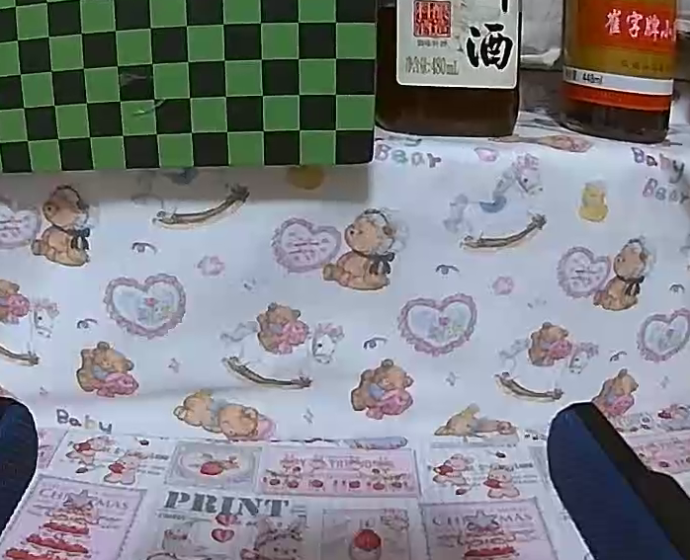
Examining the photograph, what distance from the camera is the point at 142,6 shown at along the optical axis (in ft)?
0.623

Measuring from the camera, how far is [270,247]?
0.837ft

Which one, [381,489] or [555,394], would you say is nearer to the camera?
[381,489]

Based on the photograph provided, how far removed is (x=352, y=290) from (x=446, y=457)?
0.316 feet

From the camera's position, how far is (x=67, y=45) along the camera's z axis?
192 millimetres

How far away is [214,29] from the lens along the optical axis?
0.197 m

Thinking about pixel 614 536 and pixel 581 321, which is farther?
pixel 581 321

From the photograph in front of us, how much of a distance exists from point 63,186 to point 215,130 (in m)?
0.077

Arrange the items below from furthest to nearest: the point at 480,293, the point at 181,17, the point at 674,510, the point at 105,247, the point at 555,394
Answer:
the point at 555,394 > the point at 480,293 > the point at 105,247 > the point at 181,17 > the point at 674,510

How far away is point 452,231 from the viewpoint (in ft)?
0.860

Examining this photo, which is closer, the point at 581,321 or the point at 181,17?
the point at 181,17

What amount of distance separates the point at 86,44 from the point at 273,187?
94 mm

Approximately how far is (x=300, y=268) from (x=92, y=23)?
13.3 centimetres

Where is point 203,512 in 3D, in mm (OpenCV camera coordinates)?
(-59, 101, 244)

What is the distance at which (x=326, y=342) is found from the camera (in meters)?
0.278

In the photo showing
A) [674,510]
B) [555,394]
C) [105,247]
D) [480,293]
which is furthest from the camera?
[555,394]

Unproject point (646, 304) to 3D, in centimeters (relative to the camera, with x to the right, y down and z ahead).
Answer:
(15.7, 1.5, 28.9)

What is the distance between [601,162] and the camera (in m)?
0.256

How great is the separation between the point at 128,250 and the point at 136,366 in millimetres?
59

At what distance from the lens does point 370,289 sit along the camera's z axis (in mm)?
271

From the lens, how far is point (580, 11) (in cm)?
27.3

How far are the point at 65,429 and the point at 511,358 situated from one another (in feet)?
0.750

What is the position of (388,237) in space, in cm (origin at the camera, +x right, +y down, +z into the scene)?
(1.9, -1.8, 26.0)
